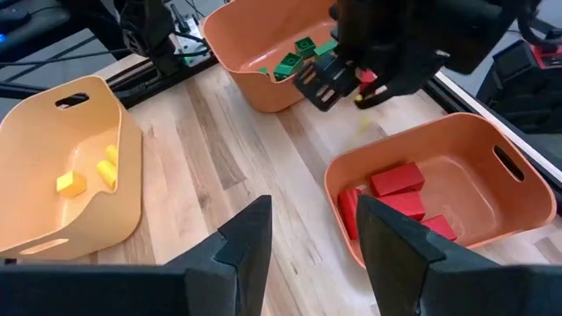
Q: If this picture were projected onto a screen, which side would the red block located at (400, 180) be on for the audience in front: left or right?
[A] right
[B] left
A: A
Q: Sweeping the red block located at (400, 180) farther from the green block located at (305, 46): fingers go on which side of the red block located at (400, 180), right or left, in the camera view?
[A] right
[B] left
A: B
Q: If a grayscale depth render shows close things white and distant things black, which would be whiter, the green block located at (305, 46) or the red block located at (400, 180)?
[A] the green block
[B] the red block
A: B
